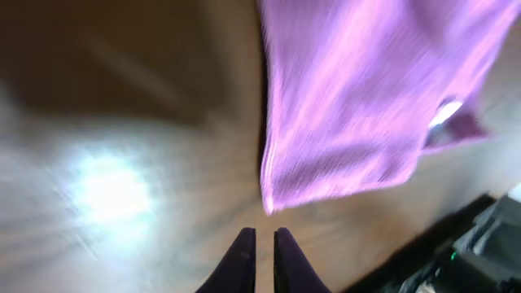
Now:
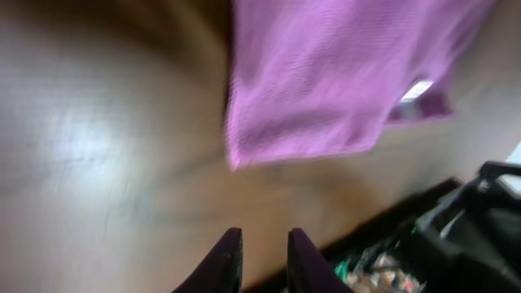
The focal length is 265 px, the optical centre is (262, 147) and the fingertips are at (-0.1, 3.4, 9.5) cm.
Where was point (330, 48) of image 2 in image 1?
[361, 84]
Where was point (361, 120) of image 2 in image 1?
[397, 151]
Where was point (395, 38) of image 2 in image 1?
[424, 69]
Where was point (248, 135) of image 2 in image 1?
[283, 180]
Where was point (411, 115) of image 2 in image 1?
[443, 139]
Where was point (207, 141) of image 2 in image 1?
[243, 189]
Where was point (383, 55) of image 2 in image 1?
[413, 87]
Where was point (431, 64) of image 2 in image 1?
[459, 85]
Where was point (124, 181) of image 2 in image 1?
[159, 239]
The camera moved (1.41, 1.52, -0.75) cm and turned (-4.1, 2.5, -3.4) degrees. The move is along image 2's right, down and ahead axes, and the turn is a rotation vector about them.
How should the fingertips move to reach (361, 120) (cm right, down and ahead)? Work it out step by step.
Match in image 1: (397, 151)
Lens distortion: small
Corrected for the turn = (397, 151) rotated by (4.1, -2.5, 3.4) degrees = (383, 140)
Shift in x = 383 - 361 = 22 px
Pixels from centre = 383 - 262 = 121 px
Depth = (focal length * move right - pixels from centre * move ahead) / shift = (265 * 1.41 - 121 * (-0.75)) / 22 = (373.65 - (-90.75)) / 22 = 464.4 / 22 = 21.1 cm
Right of the camera = (x - centre x) * depth / focal length = (361 - 262) * 21.1 / 265 = 7.9 cm
Down from the camera = (y - centre y) * depth / focal length = (120 - 147) * 21.1 / 265 = -2.1 cm
Offset = (right, down, depth) - fingertips = (7.9, -2.1, 21.1) - (-0.1, 3.4, 9.5) = (8.0, -5.5, 11.6) cm
If I closed now, would that point be between the fingertips? no
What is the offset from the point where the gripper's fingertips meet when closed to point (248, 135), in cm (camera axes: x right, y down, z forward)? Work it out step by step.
Match in image 1: (283, 180)
Lens distortion: small
Corrected for the turn = (283, 180) rotated by (4.1, -2.5, 3.4) degrees = (270, 162)
Shift in y = 162 - 135 = 27 px
Pixels from centre = 162 - 147 = 15 px
Depth = (focal length * move down - pixels from centre * move ahead) / shift = (265 * 1.52 - 15 * (-0.75)) / 27 = (402.8 - (-11.25)) / 27 = 414.05 / 27 = 15.3 cm
Right of the camera = (x - centre x) * depth / focal length = (248 - 262) * 15.3 / 265 = -0.8 cm
Down from the camera = (y - centre y) * depth / focal length = (135 - 147) * 15.3 / 265 = -0.7 cm
Offset = (right, down, depth) - fingertips = (-0.8, -0.7, 15.3) - (-0.1, 3.4, 9.5) = (-0.7, -4.1, 5.8) cm
If I closed now, would that point be between the fingertips? no
